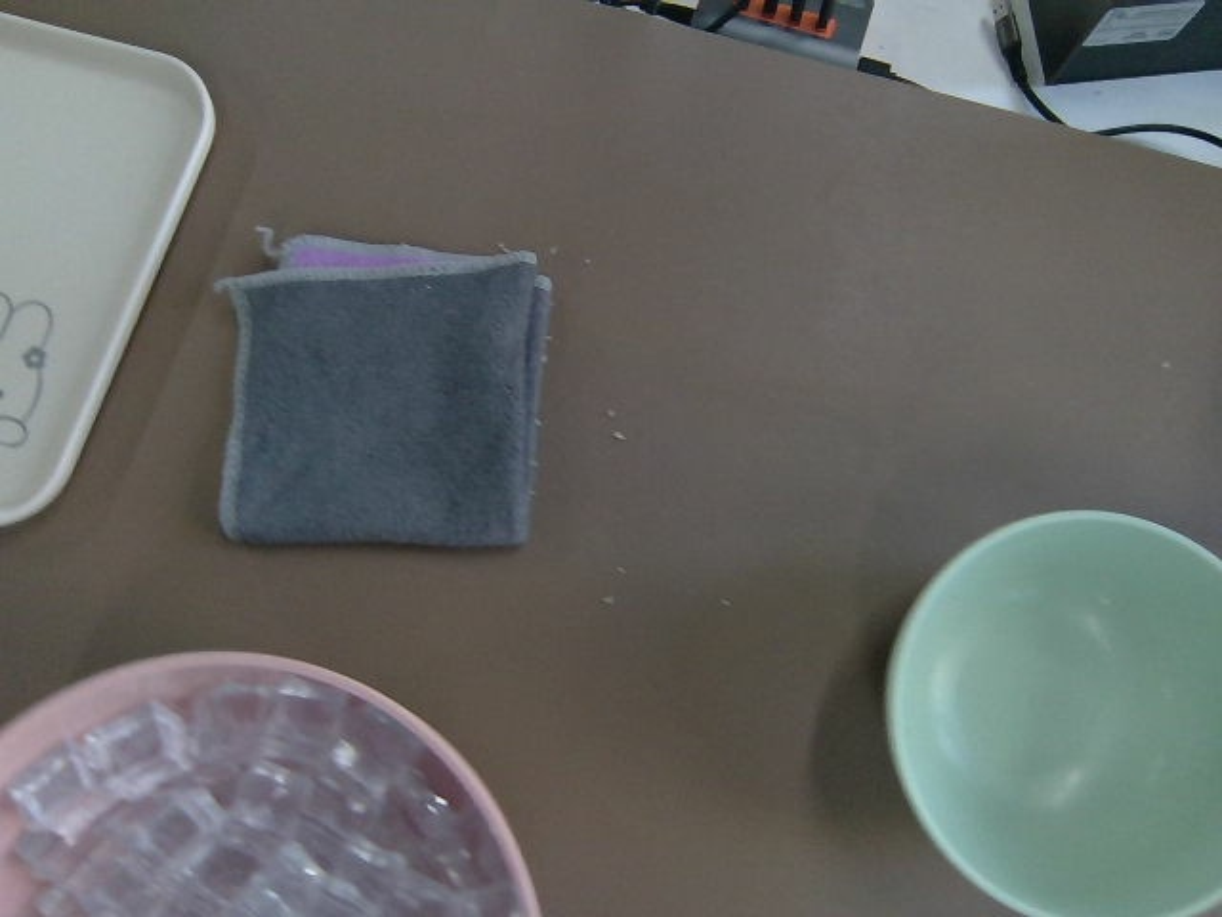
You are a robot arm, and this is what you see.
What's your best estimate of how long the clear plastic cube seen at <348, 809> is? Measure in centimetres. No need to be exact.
2 cm

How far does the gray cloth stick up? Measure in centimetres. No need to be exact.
2 cm

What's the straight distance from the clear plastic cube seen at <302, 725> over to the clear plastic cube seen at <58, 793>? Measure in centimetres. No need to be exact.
8 cm

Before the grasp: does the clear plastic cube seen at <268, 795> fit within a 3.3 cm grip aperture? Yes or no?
yes

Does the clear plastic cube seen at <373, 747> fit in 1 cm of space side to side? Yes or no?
no

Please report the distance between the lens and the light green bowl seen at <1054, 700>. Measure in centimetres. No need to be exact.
33 cm

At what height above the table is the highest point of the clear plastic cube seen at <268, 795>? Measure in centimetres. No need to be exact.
6 cm

